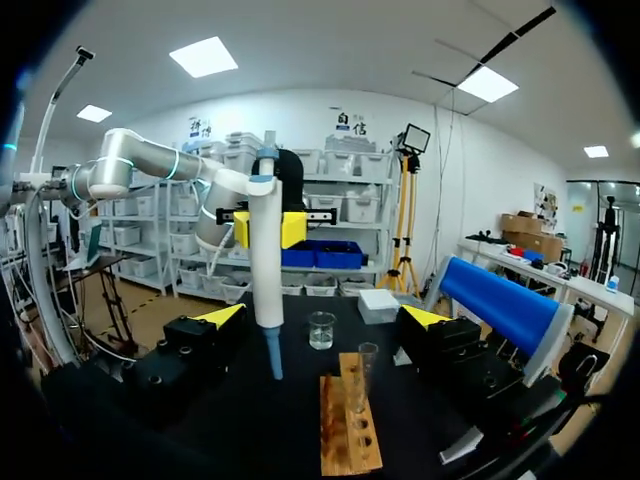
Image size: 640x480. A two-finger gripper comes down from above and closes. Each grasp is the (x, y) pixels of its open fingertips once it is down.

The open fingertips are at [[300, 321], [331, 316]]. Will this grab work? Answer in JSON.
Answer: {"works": false, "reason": "slips"}

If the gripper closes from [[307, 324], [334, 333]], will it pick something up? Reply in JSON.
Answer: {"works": true}

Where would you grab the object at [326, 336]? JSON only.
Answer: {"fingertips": [[304, 327], [338, 328]]}

